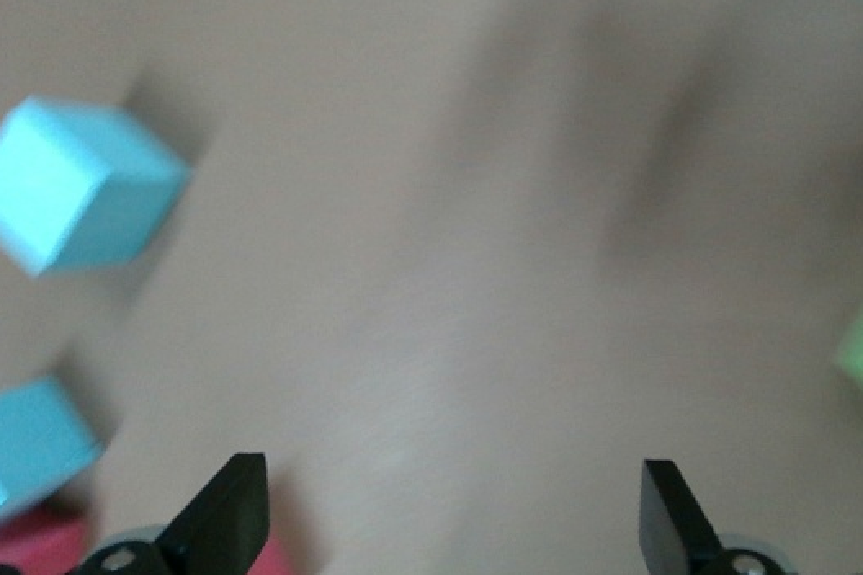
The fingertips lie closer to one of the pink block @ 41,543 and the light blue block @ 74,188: the light blue block.
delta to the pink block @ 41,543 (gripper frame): 0.257 m left / 0.127 m down / 0.195 m forward.
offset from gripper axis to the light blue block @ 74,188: 0.191 m left / 0.080 m up.
